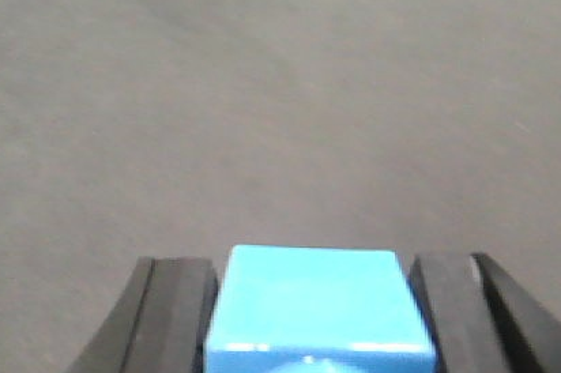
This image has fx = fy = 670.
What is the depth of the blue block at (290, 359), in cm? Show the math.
Physical size ≈ 2.9 cm
Opposite edges: (206, 359), (435, 359)
Apparent size = 435 - 206 = 229 px
Depth = focal length * physical size / apparent size = 670 * 2.9 / 229 = 8.5 cm
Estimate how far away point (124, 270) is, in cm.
51.0
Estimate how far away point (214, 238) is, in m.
0.527
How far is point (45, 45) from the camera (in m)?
0.668
